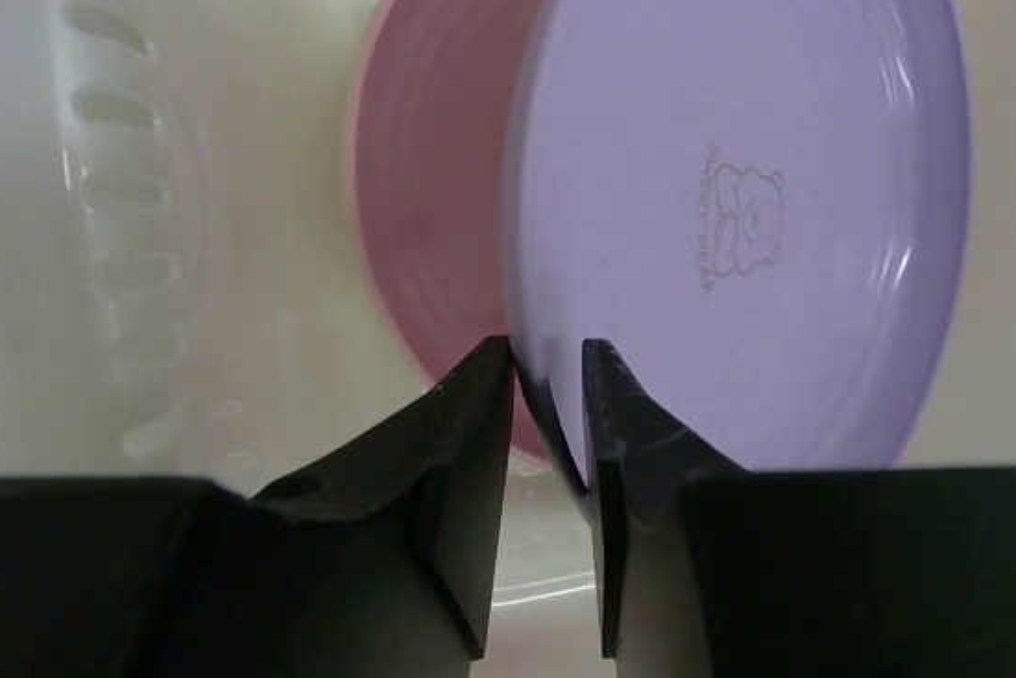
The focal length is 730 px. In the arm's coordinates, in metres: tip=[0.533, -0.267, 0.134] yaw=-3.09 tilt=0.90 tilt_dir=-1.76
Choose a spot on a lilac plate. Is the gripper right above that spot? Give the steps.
Lilac plate: at (767, 154)
Going straight down, the gripper lands at: (553, 350)
Offset right in the image ≈ 0.070 m
Offset up in the image ≈ 0.048 m
Image right, in the arm's axes = (cos(yaw), sin(yaw)) = (cos(-3.09), sin(-3.09)) = (-0.999, -0.052)
Image up, in the arm's axes = (-sin(yaw), cos(yaw)) = (0.052, -0.999)
Move = offset right × image right + offset up × image up = 0.070 × (-0.999, -0.052) + 0.048 × (0.052, -0.999) = (-0.067, -0.052) m
Target = tip + move = (0.533, -0.267) + (-0.067, -0.052) = (0.466, -0.319) m
Length of the move = √((-0.067)² + (-0.052)²) = 0.085 m
Lined up (within 0.02 m)? 0.085 ≥ 0.02, so no
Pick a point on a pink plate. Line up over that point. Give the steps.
Pink plate: at (444, 172)
Going straight down, the gripper lands at: (553, 350)
Offset right in the image ≈ -0.017 m
Offset up in the image ≈ 0.044 m
Image right, in the arm's axes = (cos(yaw), sin(yaw)) = (cos(-3.09), sin(-3.09)) = (-0.999, -0.052)
Image up, in the arm's axes = (-sin(yaw), cos(yaw)) = (0.052, -0.999)
Move = offset right × image right + offset up × image up = -0.017 × (-0.999, -0.052) + 0.044 × (0.052, -0.999) = (0.019, -0.043) m
Target = tip + move = (0.533, -0.267) + (0.019, -0.043) = (0.552, -0.310) m
Length of the move = √(0.019² + (-0.043)²) = 0.047 m
Lined up before moving (within 0.02 m)? 0.047 ≥ 0.02, so no
